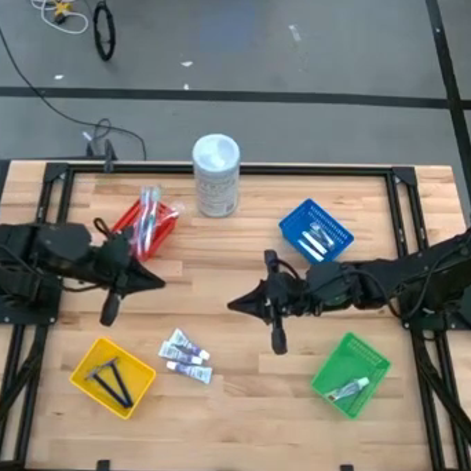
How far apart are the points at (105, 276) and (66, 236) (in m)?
0.10
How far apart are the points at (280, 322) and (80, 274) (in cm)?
34.9
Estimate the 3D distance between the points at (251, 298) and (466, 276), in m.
0.41
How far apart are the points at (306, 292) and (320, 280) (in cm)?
7.7
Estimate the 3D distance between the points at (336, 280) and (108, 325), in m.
0.38
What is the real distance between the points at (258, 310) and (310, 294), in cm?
9.4
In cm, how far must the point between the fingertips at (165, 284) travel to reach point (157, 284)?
2.0
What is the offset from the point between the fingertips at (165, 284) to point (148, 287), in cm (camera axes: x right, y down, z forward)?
-3.0, 0.3, -1.7
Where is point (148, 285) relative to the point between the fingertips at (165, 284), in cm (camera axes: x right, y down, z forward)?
-2.9, 0.0, -2.3
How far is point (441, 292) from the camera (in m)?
0.89
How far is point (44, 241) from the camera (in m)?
0.66
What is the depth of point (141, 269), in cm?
77.8
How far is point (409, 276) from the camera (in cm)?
70.8
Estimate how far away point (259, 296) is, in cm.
78.4
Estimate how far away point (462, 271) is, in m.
0.83
